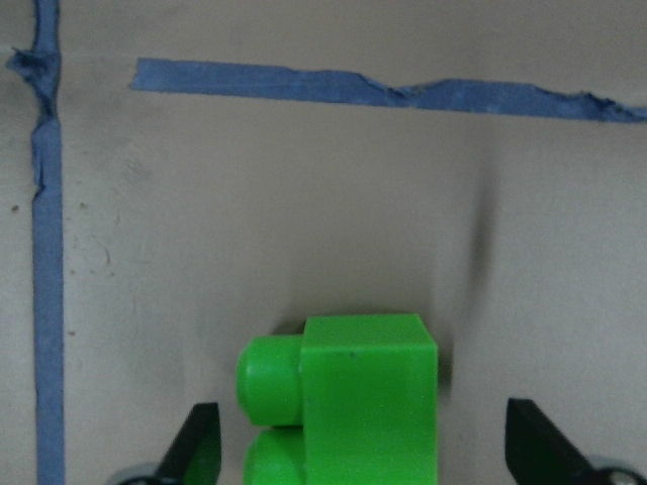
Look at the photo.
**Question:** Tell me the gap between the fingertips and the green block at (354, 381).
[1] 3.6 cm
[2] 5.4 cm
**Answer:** 1

